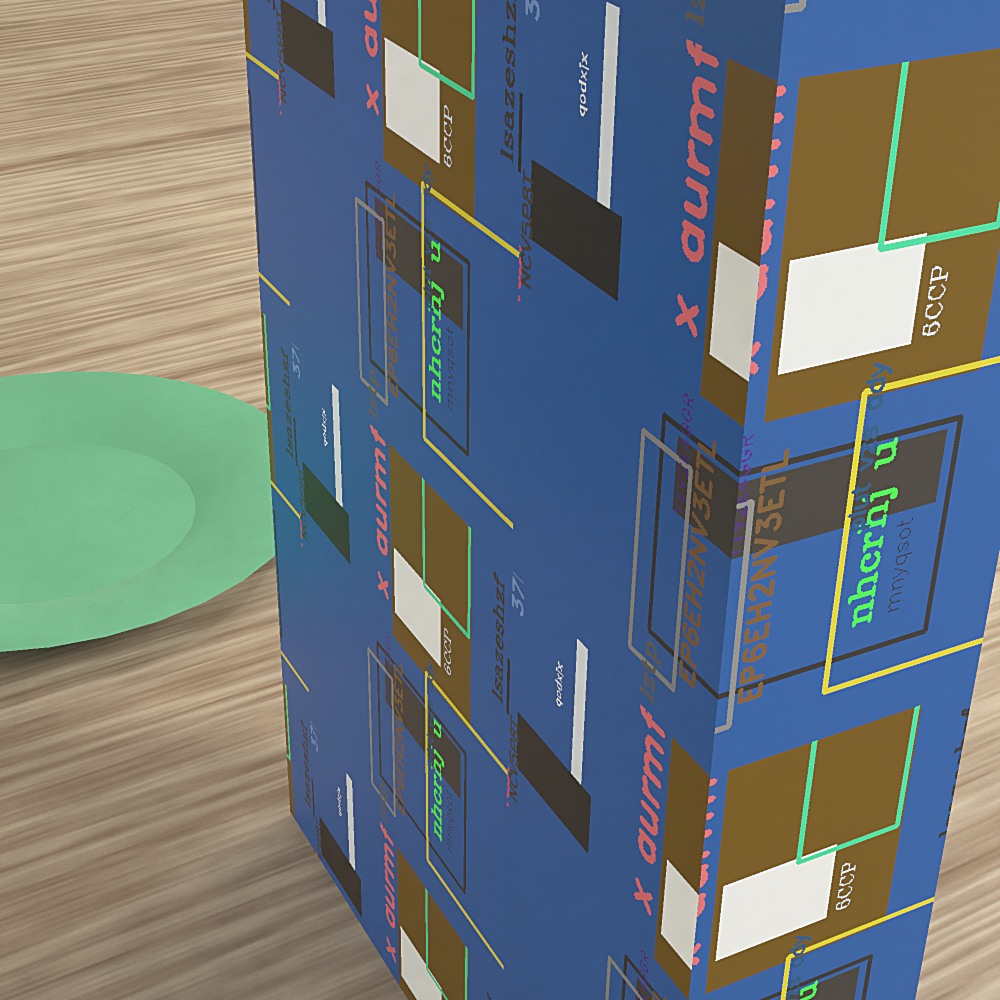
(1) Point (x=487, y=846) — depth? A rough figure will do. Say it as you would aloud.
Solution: fourteen inches
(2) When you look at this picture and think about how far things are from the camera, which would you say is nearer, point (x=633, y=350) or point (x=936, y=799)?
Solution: point (x=633, y=350)
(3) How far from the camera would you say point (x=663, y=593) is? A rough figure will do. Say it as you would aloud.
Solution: eleven inches
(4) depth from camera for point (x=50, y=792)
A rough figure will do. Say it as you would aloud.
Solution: twenty inches
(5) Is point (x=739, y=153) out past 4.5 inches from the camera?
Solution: yes
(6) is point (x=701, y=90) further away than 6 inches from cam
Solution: yes
